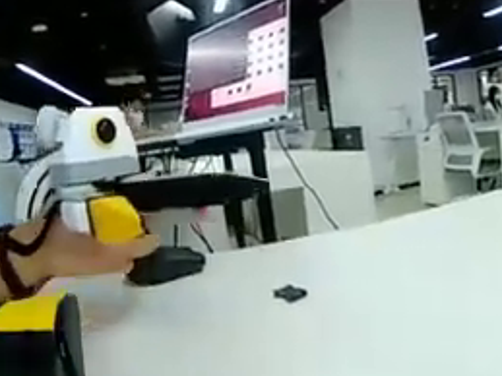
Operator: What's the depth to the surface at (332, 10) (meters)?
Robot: approx. 4.88 m
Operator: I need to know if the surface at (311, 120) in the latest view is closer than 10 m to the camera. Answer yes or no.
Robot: yes
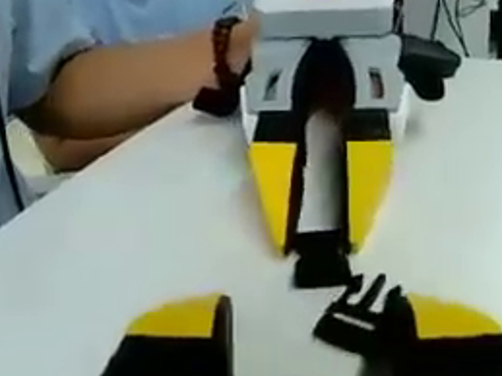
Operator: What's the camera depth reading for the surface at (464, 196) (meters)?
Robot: approx. 0.18 m
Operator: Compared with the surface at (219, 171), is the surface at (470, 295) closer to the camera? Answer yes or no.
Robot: yes
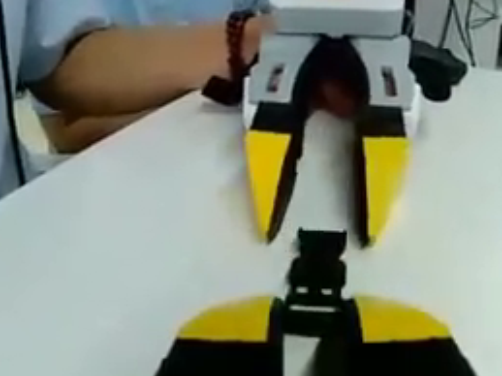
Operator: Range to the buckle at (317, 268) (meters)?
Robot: approx. 0.15 m
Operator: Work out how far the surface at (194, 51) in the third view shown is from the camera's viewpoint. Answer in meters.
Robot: approx. 0.35 m
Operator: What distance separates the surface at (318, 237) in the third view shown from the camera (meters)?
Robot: approx. 0.17 m
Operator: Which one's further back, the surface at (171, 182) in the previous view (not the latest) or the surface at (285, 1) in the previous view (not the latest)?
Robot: the surface at (171, 182) in the previous view (not the latest)
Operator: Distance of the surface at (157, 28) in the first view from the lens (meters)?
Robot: approx. 1.39 m
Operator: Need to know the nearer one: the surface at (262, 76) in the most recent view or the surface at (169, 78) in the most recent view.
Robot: the surface at (262, 76) in the most recent view
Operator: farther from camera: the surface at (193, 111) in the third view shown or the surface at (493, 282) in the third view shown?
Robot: the surface at (193, 111) in the third view shown
